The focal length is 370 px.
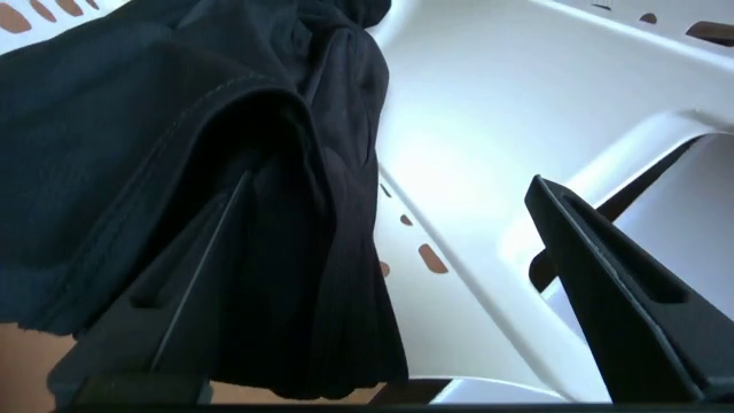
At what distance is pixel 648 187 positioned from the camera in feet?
1.73

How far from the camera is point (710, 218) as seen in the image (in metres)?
0.47

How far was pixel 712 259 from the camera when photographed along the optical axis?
1.466 ft

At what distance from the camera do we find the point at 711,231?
46.0cm
